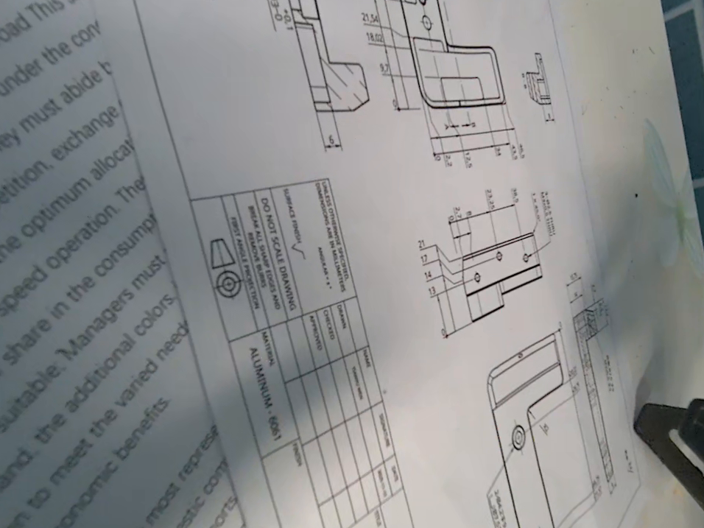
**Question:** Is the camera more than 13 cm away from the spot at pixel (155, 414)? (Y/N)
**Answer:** N.

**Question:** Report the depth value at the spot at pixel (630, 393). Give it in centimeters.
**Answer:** About 24.4 cm.

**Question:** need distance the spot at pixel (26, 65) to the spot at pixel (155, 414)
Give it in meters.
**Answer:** About 0.067 m.

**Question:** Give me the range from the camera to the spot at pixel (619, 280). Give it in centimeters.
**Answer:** About 25.0 cm.

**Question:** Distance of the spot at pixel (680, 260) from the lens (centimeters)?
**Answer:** About 31.3 cm.

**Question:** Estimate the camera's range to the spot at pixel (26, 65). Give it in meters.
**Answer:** About 0.097 m.

